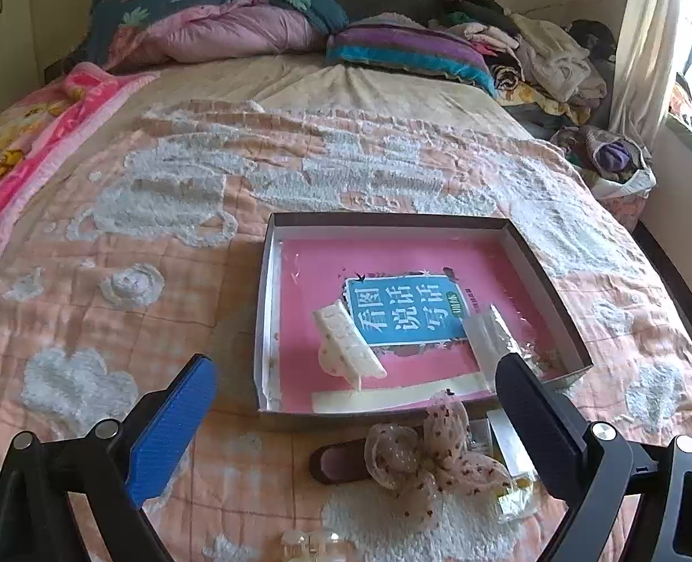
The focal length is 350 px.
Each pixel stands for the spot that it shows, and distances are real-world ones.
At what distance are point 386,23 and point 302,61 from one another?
0.341 metres

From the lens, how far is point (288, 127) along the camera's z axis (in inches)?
22.88

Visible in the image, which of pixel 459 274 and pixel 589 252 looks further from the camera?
pixel 589 252

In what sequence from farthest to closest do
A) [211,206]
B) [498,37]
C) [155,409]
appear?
[498,37], [211,206], [155,409]

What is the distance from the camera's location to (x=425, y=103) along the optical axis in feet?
2.655

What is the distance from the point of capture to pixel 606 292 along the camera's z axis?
1.271ft

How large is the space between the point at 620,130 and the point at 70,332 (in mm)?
2106

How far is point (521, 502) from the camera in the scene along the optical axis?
8.57 inches

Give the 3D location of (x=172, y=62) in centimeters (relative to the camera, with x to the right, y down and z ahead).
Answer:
(-64.9, -79.4, 96.5)

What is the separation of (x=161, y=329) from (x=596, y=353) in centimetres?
46.8

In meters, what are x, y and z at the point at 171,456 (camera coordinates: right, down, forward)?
(-0.047, 0.048, 0.076)

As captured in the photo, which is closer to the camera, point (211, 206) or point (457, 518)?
point (457, 518)

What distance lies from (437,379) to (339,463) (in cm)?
11.7

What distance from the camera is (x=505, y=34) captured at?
1.222 meters

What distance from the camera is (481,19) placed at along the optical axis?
1.244 meters

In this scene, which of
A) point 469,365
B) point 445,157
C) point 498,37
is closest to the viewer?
point 469,365

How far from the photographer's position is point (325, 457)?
22.1cm

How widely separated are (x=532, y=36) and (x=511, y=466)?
1.950 m

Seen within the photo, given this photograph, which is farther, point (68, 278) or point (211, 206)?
point (211, 206)

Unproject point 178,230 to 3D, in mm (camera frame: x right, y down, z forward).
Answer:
(-204, -60, 383)

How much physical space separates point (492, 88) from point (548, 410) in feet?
4.371

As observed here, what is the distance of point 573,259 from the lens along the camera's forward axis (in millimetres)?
432

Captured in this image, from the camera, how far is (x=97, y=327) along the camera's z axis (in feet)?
0.914
